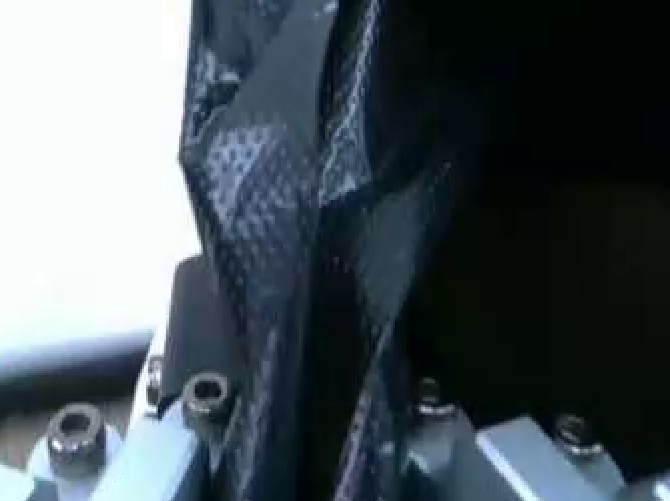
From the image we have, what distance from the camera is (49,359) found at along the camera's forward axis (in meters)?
0.47

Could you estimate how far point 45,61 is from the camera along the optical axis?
37.5 cm

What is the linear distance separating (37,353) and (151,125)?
0.549ft

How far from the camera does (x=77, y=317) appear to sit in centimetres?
46.5

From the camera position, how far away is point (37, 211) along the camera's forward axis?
16.40 inches

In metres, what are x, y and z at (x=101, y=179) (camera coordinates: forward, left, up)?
(0.423, 0.158, 0.036)

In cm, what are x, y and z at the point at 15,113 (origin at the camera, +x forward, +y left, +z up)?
(38.2, 20.0, 6.5)

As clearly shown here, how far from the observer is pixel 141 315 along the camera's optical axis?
484 mm

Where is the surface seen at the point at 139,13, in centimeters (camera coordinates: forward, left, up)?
(38.4, 11.9, 10.9)

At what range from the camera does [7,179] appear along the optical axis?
15.69 inches

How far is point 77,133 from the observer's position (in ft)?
1.32

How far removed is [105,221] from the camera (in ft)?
1.44

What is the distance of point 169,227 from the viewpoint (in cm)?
45.8
